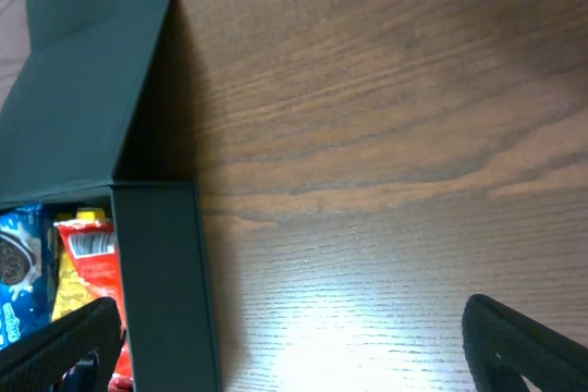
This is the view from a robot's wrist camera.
Question: Along the image's horizontal axis, which side of the jaws does the box at [58, 157] fall on?
(A) right (B) left
Answer: (B)

Question: Would the gripper be moving away from the red snack packet at [87, 234] if it traveled left?
(A) Yes (B) No
Answer: (B)

Question: Looking at the frame, which way is the red snack packet at [87, 234] from the box at [58, 157], up or down?
(A) down (B) up
Answer: (A)

